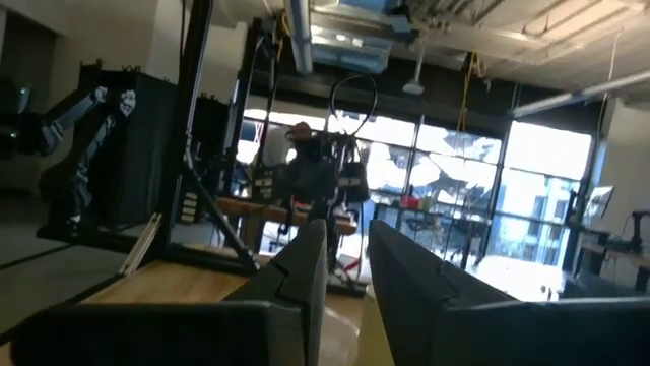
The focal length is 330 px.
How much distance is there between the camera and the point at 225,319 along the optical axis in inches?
1.37

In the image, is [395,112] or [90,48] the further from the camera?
[395,112]

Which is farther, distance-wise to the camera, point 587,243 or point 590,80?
point 590,80

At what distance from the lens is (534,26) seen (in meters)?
3.240

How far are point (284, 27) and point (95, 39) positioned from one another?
83.93 inches

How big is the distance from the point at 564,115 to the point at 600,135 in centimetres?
49.3

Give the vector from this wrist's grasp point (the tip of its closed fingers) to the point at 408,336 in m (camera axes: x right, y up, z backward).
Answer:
(0.009, -0.017, 0.034)

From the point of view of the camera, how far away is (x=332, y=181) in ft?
1.660

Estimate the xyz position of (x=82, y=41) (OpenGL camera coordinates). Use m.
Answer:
(-2.659, 1.543, -3.629)

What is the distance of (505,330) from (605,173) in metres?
5.054

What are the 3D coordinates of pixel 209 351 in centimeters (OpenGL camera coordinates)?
(-1.2, -1.9, -3.6)

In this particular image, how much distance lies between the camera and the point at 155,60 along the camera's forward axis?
376.6 cm

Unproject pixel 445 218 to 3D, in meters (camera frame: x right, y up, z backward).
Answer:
(1.706, -0.520, -4.612)

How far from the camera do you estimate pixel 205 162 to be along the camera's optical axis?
2.441m

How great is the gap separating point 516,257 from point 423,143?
2037mm

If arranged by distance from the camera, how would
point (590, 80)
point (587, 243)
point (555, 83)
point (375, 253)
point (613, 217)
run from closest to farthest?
1. point (375, 253)
2. point (587, 243)
3. point (613, 217)
4. point (590, 80)
5. point (555, 83)

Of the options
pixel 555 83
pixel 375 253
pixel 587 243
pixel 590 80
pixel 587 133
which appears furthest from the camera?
pixel 587 133

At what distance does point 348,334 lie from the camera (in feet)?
1.705

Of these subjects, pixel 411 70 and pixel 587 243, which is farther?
pixel 411 70

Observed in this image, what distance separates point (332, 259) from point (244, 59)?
390.4 cm

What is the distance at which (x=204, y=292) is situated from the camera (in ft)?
2.107

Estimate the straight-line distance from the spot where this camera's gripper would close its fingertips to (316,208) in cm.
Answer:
51.6

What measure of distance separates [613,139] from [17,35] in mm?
6728

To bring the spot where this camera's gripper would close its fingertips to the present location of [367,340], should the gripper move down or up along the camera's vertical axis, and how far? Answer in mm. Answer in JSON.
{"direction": "down", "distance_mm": 204}

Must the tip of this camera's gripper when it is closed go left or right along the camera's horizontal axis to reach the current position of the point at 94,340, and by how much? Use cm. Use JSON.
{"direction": "left", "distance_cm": 3.5}

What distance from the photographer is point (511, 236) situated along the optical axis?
4.507 m

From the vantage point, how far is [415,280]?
0.232 feet
